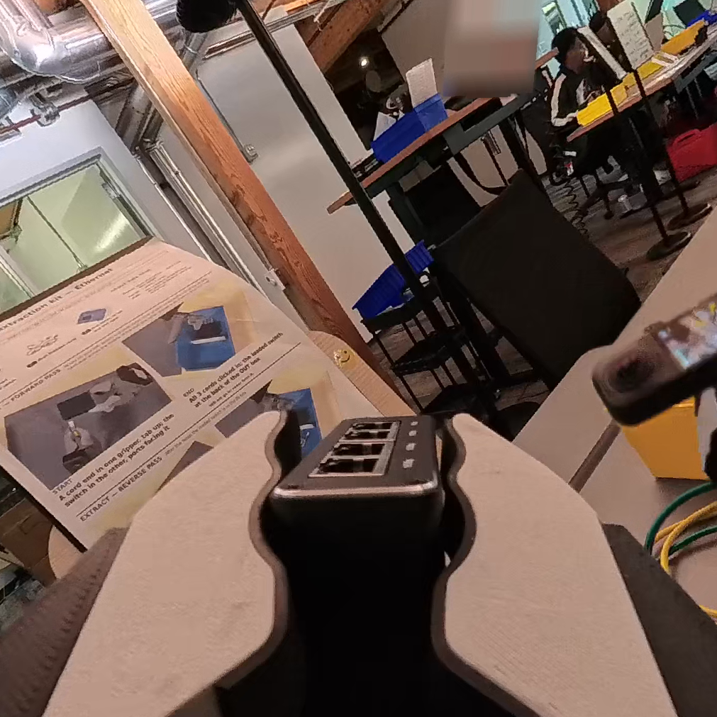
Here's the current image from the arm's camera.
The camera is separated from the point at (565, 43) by 14 feet.
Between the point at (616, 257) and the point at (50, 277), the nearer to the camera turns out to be the point at (616, 257).
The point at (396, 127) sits 8 feet from the camera.
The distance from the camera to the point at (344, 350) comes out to 2 feet.
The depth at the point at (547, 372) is 4 feet.
